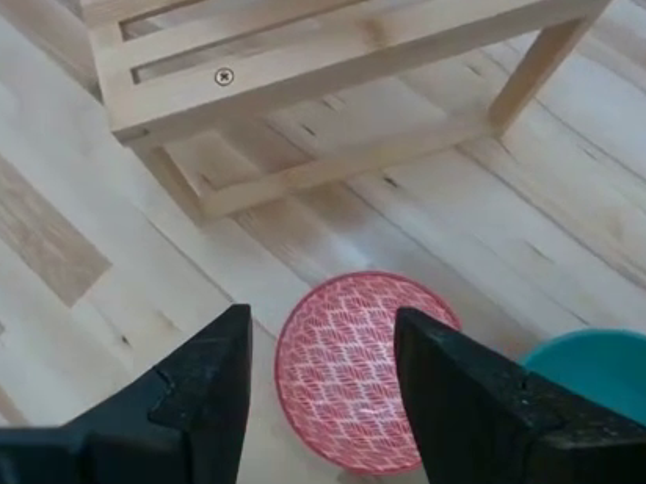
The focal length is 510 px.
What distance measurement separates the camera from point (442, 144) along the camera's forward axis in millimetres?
403

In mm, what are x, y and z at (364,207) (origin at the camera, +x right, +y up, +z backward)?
(31, 26, -394)

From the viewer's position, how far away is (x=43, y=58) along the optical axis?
420mm

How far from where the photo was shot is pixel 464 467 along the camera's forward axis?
7.6cm

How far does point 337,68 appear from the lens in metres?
0.237

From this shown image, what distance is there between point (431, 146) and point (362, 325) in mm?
165

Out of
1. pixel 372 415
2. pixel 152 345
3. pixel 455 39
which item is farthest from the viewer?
pixel 152 345

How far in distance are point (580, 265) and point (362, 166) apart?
0.175 meters

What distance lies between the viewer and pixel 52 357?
365 mm

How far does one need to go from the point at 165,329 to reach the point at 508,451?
33.9 cm

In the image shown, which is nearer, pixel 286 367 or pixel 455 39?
pixel 455 39

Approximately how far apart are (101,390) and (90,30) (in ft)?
0.823

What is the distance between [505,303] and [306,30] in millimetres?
246

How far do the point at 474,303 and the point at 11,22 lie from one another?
1.495 feet

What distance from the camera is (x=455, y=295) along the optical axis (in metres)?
0.381

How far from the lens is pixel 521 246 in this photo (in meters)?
0.390

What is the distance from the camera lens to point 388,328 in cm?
31.4

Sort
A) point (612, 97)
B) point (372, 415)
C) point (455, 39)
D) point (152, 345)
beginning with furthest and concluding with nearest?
point (612, 97) > point (152, 345) > point (372, 415) > point (455, 39)

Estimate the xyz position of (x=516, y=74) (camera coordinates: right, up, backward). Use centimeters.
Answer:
(12.9, 11.3, -35.2)

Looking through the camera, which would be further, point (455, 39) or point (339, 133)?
point (339, 133)

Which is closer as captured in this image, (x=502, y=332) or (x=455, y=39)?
(x=455, y=39)

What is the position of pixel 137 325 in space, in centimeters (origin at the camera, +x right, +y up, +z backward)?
(-13.9, -6.2, -37.1)

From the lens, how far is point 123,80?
22.9 cm
